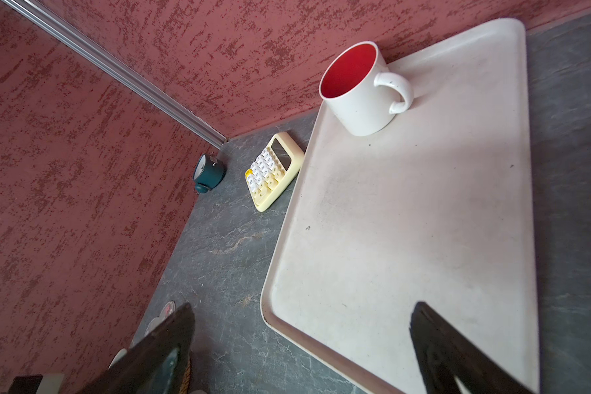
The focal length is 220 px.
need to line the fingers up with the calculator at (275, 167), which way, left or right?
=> left
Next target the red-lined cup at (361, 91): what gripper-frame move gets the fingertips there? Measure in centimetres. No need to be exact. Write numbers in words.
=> eight centimetres to the right, seven centimetres up and twenty-two centimetres forward
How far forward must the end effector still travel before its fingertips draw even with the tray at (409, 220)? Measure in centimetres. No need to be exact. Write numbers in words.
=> thirteen centimetres
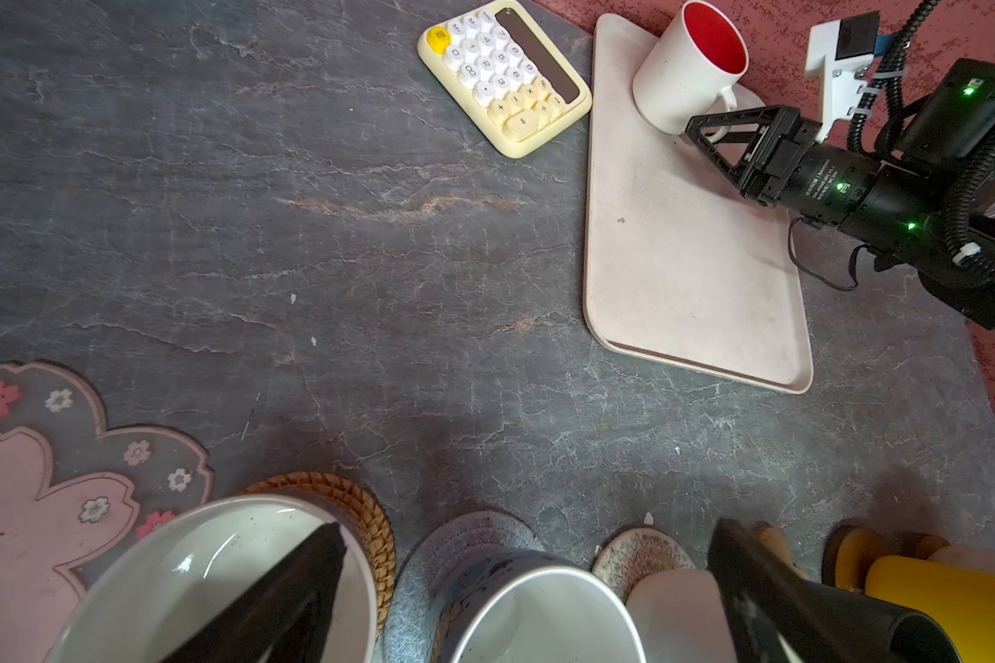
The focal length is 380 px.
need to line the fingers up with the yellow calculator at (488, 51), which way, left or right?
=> left
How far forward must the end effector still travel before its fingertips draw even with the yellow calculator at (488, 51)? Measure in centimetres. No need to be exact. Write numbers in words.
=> thirty-four centimetres
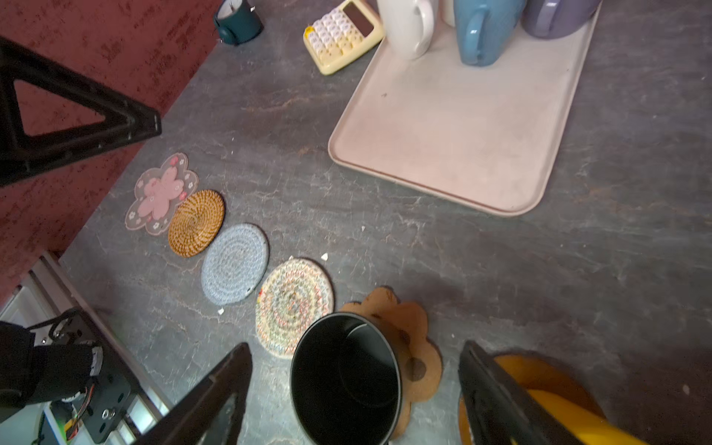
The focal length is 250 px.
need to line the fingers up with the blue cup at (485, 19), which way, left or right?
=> right
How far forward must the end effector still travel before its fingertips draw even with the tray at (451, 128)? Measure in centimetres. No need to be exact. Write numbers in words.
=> twenty-eight centimetres
